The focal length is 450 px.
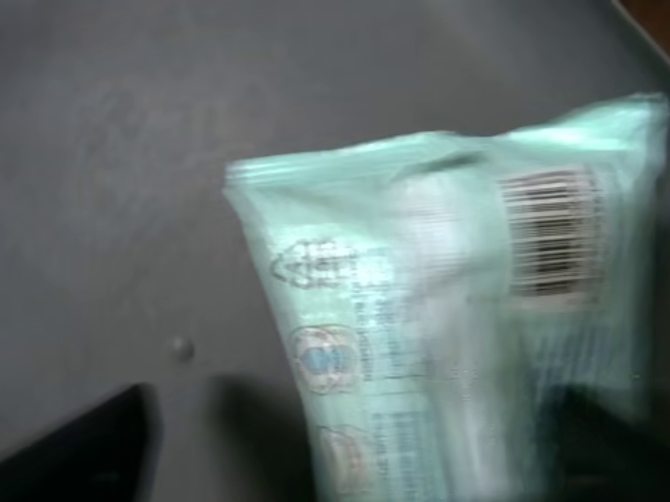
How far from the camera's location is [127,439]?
8.5cm

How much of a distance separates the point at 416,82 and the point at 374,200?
0.109ft

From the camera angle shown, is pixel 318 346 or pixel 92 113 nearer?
pixel 318 346

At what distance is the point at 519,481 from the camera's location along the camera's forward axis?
8.6cm

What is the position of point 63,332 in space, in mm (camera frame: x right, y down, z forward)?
(-70, 21, 117)

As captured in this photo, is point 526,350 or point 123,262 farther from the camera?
point 123,262

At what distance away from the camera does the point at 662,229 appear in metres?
0.097

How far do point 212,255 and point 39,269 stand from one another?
4.6 centimetres

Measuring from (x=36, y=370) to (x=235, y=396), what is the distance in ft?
0.174

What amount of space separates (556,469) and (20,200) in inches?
5.46

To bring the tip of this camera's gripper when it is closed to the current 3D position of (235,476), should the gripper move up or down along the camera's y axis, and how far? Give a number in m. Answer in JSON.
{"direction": "down", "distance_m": 0.024}

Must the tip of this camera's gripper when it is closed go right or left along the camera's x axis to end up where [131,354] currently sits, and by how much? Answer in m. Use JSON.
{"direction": "left", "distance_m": 0.053}

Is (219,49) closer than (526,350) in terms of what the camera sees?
No

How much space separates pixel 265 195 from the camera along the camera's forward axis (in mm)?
93

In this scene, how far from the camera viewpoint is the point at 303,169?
0.096 m

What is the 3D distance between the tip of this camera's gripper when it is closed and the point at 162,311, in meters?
0.052

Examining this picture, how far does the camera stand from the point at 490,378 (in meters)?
0.084

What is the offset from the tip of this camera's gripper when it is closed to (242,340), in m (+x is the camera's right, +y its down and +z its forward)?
(-0.024, -0.012, 0.017)

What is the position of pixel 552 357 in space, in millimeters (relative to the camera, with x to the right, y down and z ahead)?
(42, 21, 86)

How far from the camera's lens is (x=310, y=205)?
9.0 cm

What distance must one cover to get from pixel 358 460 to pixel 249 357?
0.124 ft

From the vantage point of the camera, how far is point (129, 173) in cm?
11.2

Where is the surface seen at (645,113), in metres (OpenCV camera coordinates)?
(0.060, -0.027, 0.086)

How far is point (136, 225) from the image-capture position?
0.112 metres

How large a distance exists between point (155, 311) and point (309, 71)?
0.227ft
